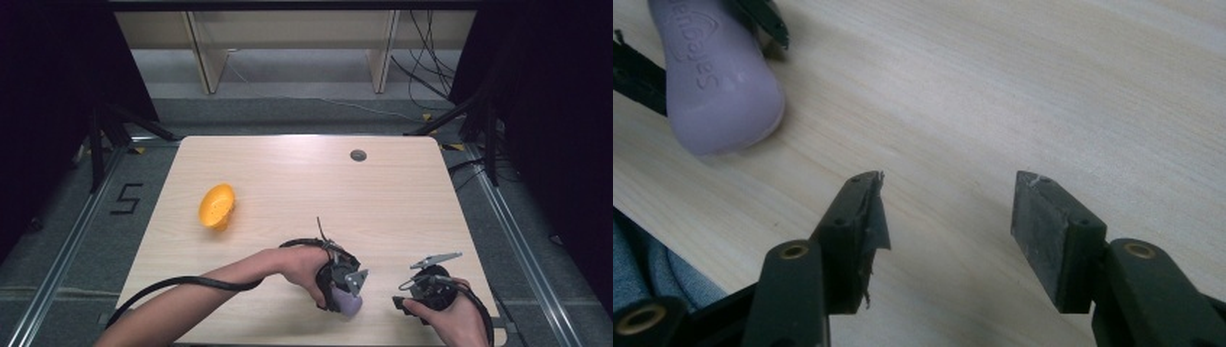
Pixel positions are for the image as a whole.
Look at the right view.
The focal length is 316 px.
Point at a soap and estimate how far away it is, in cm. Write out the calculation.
Position in the image: (714, 80)
Edge pixels: (667, 79), (763, 62)
Apparent span = √((763 − 667)² + (79 − 62)²) = 97 px
Actual span ≈ 3.8 cm
Depth = focal length × actual span ÷ apparent span = 316 × 3.8 ÷ 97 = 12.4 cm
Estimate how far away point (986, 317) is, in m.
0.13
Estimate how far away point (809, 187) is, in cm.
14.6
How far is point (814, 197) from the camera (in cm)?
14.5
